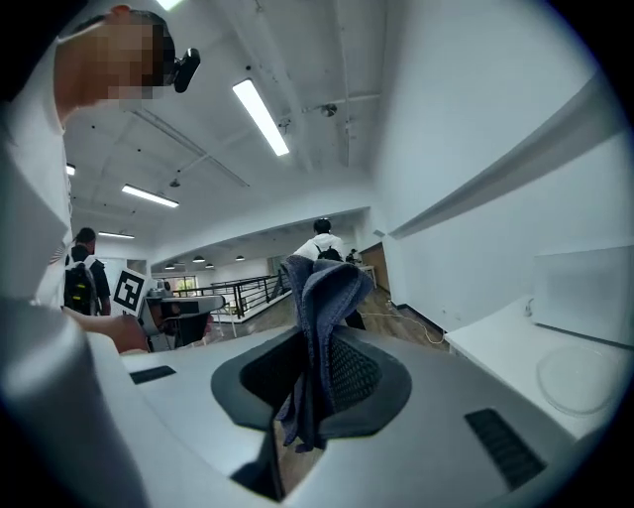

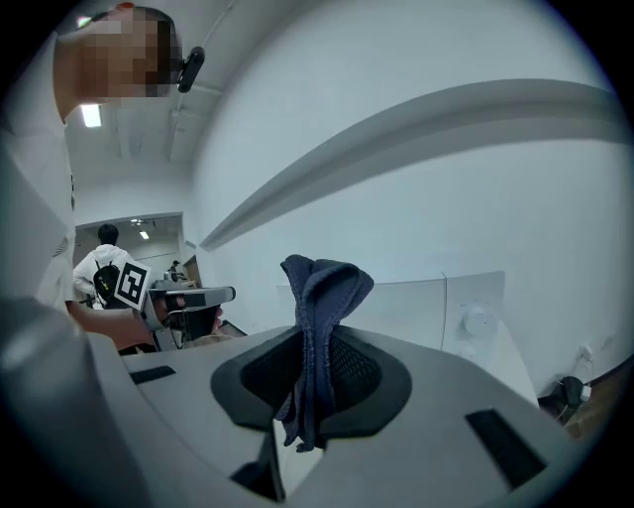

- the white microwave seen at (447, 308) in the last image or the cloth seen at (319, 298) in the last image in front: The cloth
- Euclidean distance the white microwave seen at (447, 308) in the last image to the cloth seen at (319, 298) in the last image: 0.22m
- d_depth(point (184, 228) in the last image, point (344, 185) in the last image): 1.37m
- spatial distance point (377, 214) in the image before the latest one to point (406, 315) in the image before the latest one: 1.95m
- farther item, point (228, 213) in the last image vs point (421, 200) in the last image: Point (228, 213) in the last image
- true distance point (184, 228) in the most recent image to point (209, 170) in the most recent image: 1.30m
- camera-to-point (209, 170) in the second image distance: 1.40m
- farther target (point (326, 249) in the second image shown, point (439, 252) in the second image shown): Point (326, 249) in the second image shown
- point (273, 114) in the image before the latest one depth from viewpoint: 1.63m
